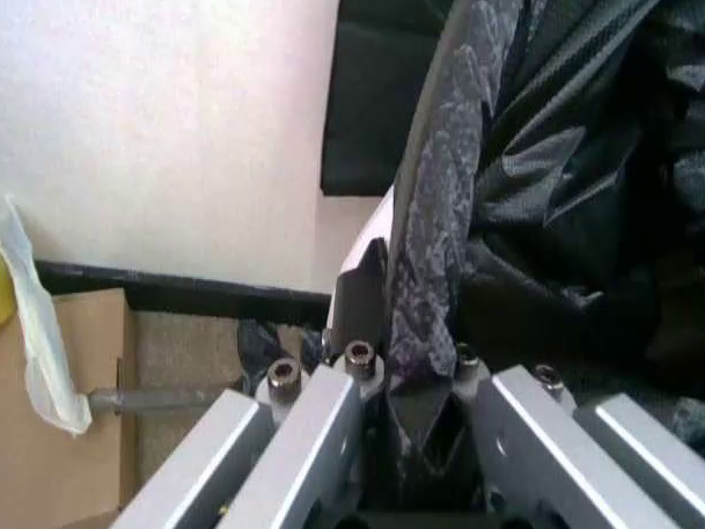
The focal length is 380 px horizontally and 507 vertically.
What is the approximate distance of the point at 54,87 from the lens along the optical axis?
0.312m

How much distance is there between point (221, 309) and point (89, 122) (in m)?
0.211

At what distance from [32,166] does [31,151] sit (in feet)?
0.046

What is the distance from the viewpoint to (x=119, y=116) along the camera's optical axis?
33.2 centimetres

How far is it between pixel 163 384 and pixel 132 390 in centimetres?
6.4

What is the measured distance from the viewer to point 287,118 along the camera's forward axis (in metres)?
0.346

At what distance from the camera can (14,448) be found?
32.1cm

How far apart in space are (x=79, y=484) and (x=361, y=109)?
13.23 inches

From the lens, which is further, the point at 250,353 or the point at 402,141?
the point at 250,353

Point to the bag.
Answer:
[450, 213]

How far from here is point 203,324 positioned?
1.565ft

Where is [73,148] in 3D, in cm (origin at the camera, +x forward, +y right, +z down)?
(34.5, -25.5, -7.9)

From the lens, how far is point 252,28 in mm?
298

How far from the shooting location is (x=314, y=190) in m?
0.395

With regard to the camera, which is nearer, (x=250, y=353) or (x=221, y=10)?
(x=221, y=10)

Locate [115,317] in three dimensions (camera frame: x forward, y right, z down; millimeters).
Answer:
(406, -254, 43)

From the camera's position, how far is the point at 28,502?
1.006 ft

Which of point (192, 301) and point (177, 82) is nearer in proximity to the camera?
point (177, 82)
